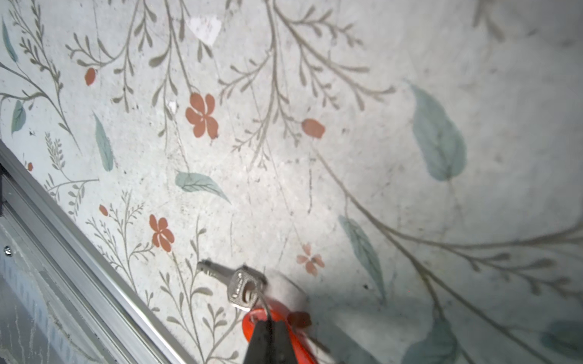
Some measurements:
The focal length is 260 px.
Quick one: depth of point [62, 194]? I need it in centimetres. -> 16.2 cm
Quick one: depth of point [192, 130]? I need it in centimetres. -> 10.9 cm
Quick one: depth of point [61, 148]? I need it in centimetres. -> 15.3 cm
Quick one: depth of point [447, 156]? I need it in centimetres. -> 7.5 cm
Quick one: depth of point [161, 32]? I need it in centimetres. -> 10.6 cm
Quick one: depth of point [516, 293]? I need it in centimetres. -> 7.4 cm
